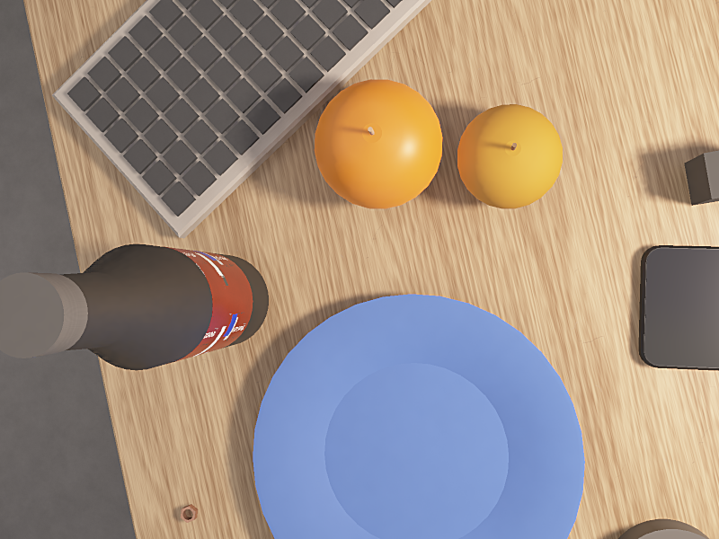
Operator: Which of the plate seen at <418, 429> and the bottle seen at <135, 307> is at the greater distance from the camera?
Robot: the plate
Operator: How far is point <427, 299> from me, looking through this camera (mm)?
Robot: 455 mm
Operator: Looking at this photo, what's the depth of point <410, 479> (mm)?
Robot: 467 mm
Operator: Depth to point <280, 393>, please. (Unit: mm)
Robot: 467 mm
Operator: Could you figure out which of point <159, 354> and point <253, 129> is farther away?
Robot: point <253, 129>
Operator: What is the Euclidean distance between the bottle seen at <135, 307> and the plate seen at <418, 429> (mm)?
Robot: 220 mm
